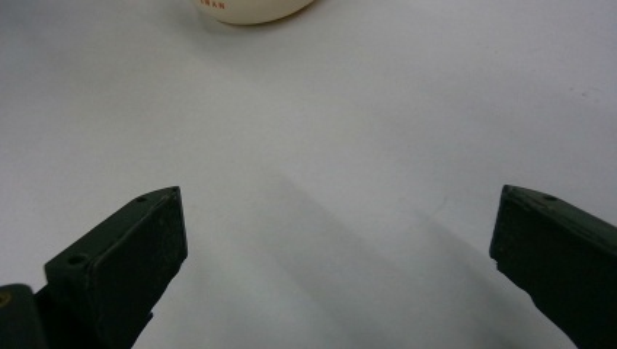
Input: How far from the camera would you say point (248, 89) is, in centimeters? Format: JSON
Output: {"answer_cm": 17.0}
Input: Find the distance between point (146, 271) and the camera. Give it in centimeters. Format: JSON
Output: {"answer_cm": 7.3}
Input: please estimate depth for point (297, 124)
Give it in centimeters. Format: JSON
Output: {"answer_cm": 15.4}
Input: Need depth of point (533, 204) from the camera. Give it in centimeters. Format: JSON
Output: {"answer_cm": 7.1}
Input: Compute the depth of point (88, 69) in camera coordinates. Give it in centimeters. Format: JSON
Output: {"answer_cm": 20.1}
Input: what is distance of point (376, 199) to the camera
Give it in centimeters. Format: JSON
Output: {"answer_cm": 12.9}
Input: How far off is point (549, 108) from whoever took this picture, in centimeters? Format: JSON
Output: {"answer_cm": 13.7}
